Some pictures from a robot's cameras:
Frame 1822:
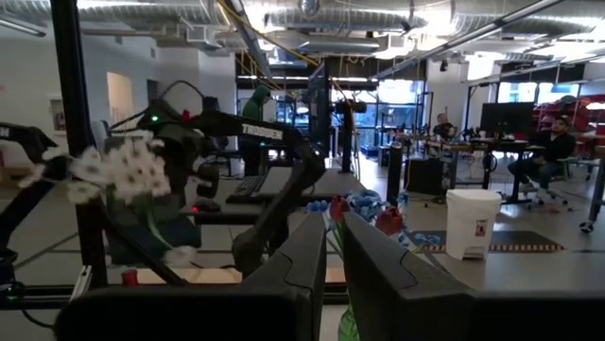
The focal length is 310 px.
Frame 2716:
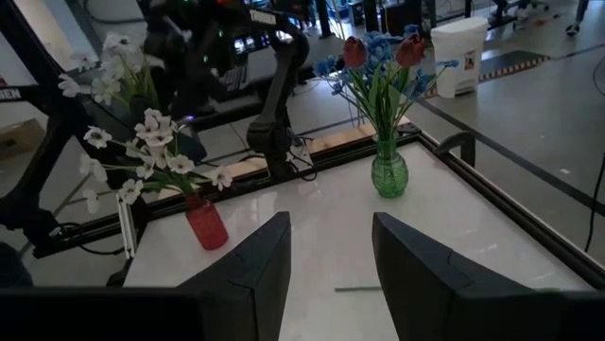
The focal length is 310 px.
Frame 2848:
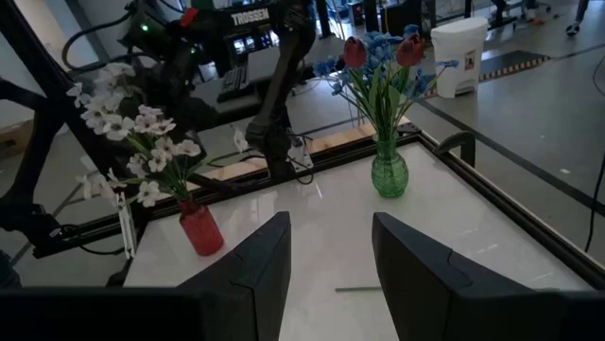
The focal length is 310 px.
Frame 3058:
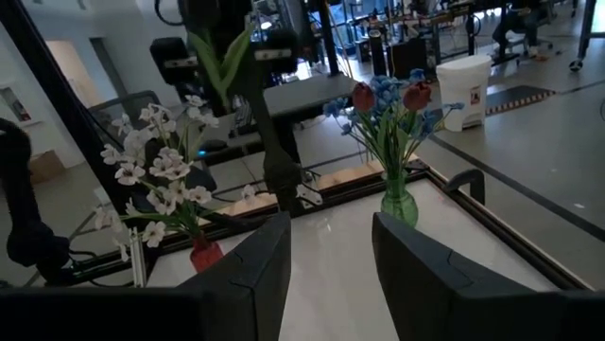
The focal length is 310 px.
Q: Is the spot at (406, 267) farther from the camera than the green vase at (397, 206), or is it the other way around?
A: green vase at (397, 206)
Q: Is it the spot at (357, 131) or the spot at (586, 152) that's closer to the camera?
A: spot at (357, 131)
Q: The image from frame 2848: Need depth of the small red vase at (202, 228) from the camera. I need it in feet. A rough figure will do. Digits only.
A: 2
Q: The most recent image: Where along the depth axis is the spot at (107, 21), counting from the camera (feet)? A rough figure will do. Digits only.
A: 16
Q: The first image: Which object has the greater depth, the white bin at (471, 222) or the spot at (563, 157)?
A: spot at (563, 157)
